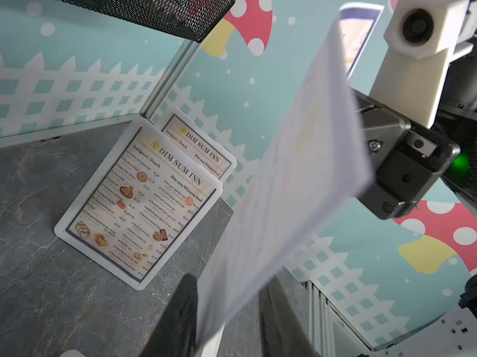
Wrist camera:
Q: I'm about to grab the menu at (131,219). How wide is it? Report lengths in centimeters. Round it.
A: 16
Q: What is the depth value of the menu at (131,219)? Report lengths in centimeters. Round it.
A: 39
